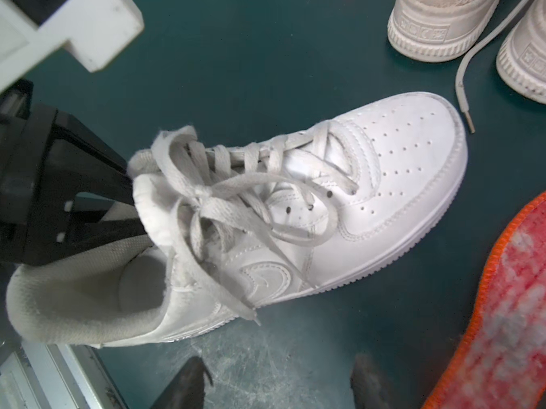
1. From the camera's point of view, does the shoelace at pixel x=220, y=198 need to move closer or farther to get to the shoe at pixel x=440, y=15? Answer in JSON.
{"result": "farther"}
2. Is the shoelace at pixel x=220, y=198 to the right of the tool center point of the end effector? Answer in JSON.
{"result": false}
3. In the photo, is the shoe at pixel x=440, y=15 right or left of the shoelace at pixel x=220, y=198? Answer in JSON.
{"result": "right"}
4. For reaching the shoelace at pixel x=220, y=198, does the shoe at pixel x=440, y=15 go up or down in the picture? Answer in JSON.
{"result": "down"}
